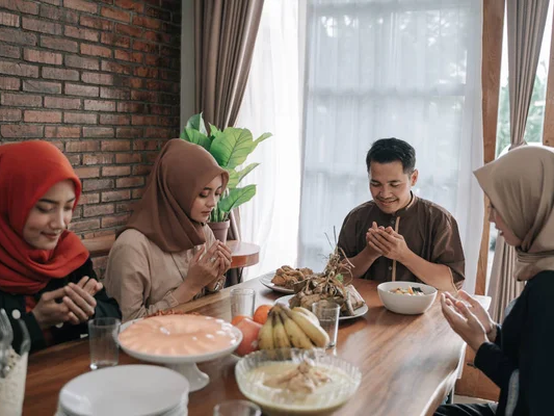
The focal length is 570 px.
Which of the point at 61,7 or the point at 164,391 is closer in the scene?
the point at 164,391

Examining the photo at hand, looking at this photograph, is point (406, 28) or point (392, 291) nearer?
point (392, 291)

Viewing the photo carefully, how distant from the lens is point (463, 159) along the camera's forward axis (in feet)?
11.1

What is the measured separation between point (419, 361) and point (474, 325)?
21 cm

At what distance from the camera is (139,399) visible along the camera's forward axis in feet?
3.84

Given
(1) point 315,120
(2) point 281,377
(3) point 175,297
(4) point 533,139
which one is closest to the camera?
(2) point 281,377

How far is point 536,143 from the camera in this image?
10.5 feet

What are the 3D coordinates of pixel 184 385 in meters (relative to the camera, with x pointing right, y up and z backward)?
(-0.19, -0.37, -1.19)

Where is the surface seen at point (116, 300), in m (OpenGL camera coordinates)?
(-0.57, -0.33, -2.01)

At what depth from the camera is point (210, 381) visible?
1.37m

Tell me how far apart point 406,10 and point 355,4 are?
0.34 meters

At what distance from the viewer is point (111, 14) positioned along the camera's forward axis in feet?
11.9

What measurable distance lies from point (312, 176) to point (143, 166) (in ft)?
3.89

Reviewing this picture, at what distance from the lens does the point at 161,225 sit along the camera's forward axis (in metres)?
2.17

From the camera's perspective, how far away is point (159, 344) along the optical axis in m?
1.26

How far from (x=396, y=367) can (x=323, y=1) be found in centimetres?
284

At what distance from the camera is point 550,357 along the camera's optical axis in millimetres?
1337

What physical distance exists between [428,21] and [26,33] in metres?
2.30

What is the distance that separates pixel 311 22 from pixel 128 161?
154 cm

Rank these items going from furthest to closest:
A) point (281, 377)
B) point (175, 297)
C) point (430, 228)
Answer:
point (430, 228)
point (175, 297)
point (281, 377)

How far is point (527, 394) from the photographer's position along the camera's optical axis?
137 cm

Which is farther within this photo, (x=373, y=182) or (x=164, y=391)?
(x=373, y=182)

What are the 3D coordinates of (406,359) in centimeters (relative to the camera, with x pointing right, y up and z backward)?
(36, -42, -158)
